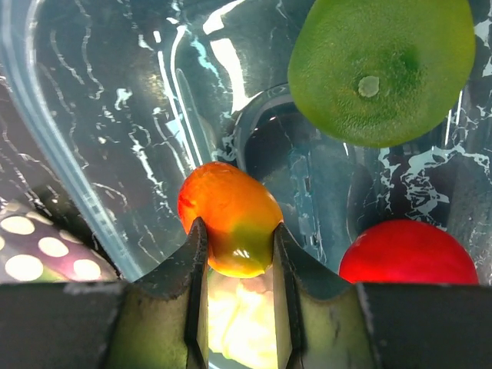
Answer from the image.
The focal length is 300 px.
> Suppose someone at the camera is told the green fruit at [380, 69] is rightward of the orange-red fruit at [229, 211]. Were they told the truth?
yes
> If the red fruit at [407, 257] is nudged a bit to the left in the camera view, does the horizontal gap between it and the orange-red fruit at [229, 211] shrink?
yes
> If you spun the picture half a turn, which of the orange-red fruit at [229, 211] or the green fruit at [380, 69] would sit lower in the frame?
the green fruit
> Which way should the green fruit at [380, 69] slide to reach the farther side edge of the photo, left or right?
left
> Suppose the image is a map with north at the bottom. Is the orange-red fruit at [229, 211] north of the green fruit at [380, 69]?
yes
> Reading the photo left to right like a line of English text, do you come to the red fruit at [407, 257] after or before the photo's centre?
after
